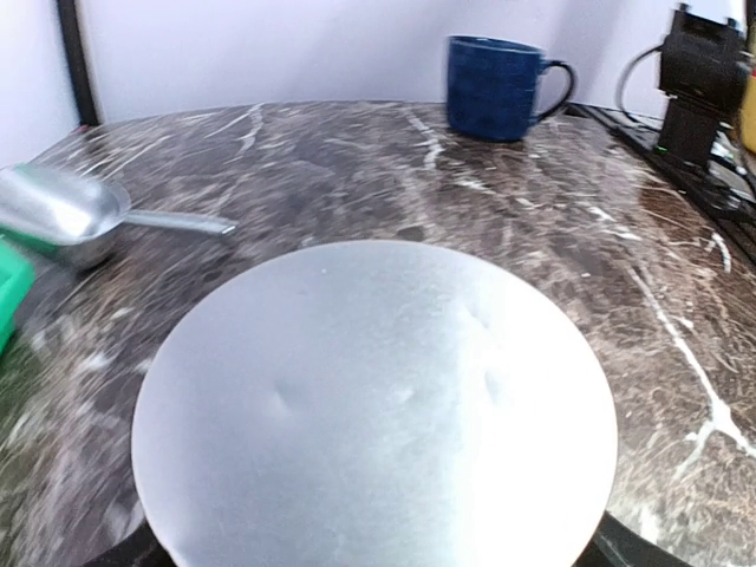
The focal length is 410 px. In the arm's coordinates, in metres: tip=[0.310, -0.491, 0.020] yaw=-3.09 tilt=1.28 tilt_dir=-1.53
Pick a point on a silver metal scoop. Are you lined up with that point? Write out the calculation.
Silver metal scoop: at (66, 215)
Going straight down, the gripper lands at: (378, 499)
Error right in the image ≈ -0.172 m
Error up in the image ≈ 0.128 m
Image right, in the arm's axes = (cos(yaw), sin(yaw)) = (cos(-3.09), sin(-3.09)) = (-0.999, -0.052)
Image up, in the arm's axes = (-sin(yaw), cos(yaw)) = (0.052, -0.999)
Move = error right * image right + error up * image up = -0.172 * (-0.999, -0.052) + 0.128 * (0.052, -0.999) = (0.178, -0.119) m
New position = tip + move = (0.310, -0.491) + (0.178, -0.119) = (0.488, -0.610) m
Length of the move = sqrt(0.178^2 + (-0.119)^2) = 0.214 m
Lined up (within 0.02 m)? 0.214 >= 0.02, so no
